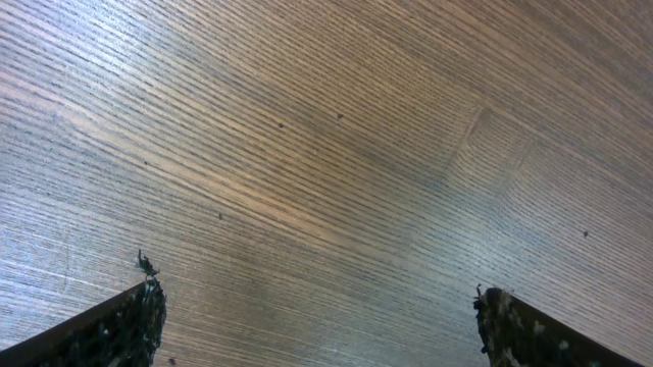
estimated depth of the surface at column 599, row 200 (cm) ... 19.4
estimated 3D distance, the surface at column 193, row 352 to the surface at column 599, row 200 (cm) ... 24.0
the surface at column 583, row 327 ↔ the surface at column 622, row 120 distance (cm) ... 13.2
distance camera to the surface at column 267, row 75 (cm) ... 14.2
far object the surface at column 552, row 303 vs the surface at column 148, row 57 ... surface at column 552, row 303
